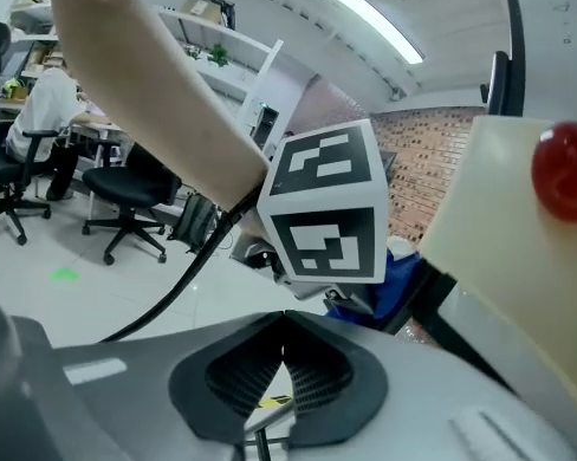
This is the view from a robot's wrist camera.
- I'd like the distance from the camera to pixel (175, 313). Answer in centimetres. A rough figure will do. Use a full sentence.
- From the viewpoint of this photo, pixel (175, 313) is 82 cm away.
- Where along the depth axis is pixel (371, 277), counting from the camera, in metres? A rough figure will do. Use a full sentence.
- In camera coordinates, pixel (371, 277) has a depth of 0.12 m.
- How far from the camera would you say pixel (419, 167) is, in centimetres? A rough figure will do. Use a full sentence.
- From where the picture was taken, pixel (419, 167) is about 162 cm away.
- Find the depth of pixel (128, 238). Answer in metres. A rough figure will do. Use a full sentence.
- Pixel (128, 238) sits 1.10 m from the camera.
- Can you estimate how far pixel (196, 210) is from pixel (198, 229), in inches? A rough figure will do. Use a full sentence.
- The vector from pixel (198, 229) to pixel (196, 210) has a length of 6 in.
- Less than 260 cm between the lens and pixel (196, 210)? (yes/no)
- Yes.
